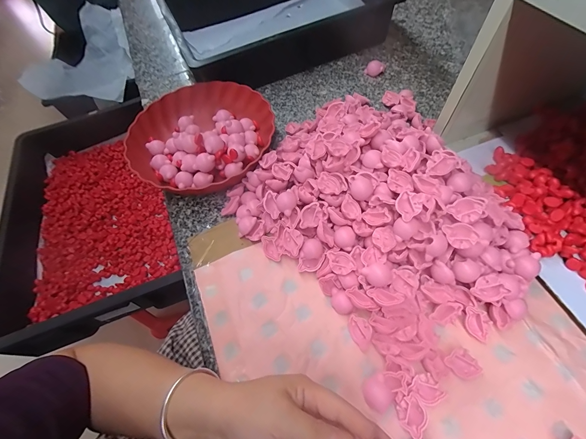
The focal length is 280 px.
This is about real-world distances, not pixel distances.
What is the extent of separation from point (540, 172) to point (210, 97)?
53.9 cm

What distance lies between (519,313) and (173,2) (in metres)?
0.816

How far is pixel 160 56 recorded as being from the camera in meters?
0.644

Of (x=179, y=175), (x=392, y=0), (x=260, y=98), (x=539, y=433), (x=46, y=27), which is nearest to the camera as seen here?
(x=539, y=433)

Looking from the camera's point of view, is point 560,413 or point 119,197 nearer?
point 560,413

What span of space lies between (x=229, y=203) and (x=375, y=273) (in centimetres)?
22.9

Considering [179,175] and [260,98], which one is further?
[260,98]

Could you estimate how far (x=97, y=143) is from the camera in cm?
85.6

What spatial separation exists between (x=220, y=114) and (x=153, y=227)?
363 millimetres

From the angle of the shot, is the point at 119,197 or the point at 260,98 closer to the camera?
the point at 260,98

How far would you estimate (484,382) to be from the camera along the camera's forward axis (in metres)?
0.296

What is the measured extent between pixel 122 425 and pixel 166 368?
6.0 centimetres

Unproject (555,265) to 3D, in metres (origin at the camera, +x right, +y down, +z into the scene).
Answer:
(0.321, 0.056, 0.343)

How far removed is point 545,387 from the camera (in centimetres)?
29.0

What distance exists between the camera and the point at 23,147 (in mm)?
742

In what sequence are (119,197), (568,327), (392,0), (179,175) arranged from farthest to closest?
(119,197) → (392,0) → (179,175) → (568,327)

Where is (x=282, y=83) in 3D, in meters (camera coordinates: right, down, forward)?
(-0.022, -0.279, 0.577)

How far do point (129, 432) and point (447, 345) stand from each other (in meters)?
0.337

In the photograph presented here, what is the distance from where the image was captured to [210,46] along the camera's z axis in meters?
0.638

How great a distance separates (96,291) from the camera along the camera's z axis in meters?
0.631

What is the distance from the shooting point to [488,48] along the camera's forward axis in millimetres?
309

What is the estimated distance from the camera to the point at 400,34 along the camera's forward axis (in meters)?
0.623

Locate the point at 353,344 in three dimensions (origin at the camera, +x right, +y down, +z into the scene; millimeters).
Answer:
(70, 144, 323)
